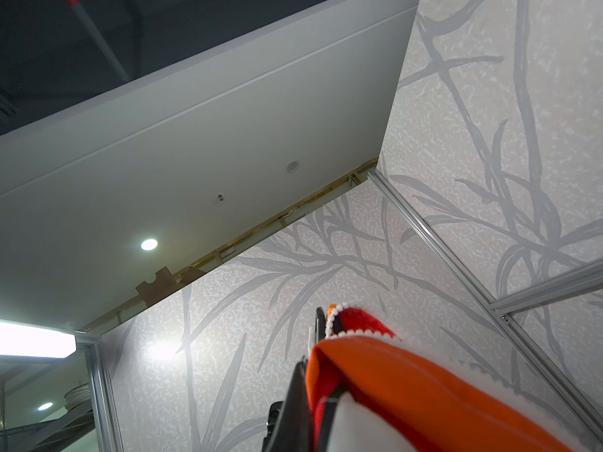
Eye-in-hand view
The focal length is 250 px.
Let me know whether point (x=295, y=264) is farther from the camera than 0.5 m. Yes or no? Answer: yes
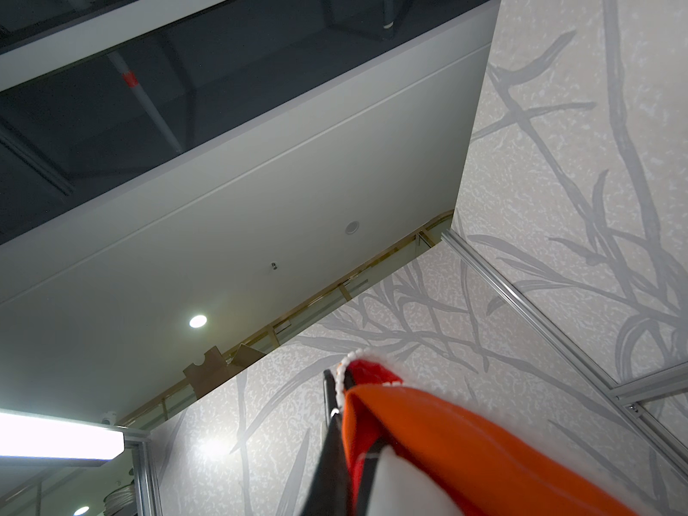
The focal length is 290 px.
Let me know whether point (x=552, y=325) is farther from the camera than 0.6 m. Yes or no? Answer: yes
